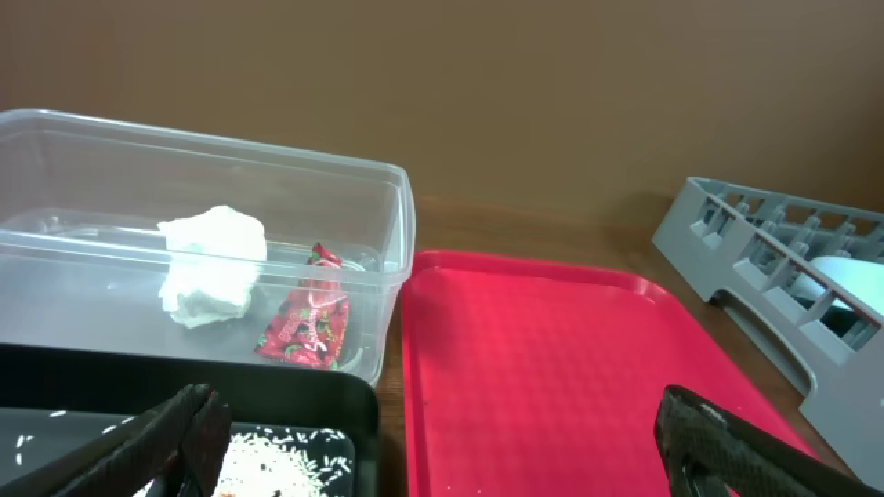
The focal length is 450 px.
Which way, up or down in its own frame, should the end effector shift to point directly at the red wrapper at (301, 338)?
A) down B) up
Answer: A) down
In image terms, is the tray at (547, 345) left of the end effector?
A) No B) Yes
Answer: A) No
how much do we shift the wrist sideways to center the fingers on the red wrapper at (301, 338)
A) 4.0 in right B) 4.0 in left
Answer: B) 4.0 in left
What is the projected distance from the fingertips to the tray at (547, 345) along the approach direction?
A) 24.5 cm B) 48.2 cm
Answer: A) 24.5 cm
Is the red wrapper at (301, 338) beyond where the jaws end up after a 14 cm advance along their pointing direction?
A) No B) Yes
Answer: B) Yes
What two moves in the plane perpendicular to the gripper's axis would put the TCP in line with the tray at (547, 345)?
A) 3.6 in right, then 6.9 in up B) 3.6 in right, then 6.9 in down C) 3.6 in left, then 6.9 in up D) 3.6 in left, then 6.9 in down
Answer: B) 3.6 in right, then 6.9 in down
